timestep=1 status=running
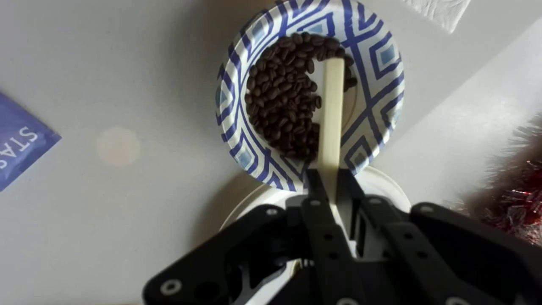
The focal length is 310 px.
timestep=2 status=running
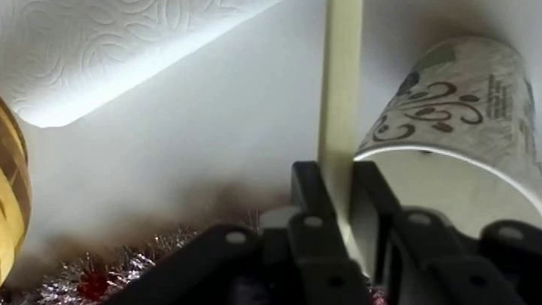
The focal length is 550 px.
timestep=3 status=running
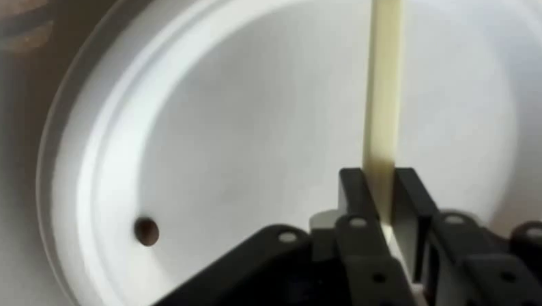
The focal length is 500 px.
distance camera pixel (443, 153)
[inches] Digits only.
8
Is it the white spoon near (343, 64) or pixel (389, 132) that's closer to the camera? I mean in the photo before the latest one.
white spoon near (343, 64)
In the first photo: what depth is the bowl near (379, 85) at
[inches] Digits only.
10
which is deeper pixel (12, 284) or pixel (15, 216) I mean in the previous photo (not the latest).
pixel (12, 284)
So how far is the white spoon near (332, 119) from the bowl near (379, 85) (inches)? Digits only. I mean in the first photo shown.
5
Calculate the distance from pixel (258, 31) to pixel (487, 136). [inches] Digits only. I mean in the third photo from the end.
11
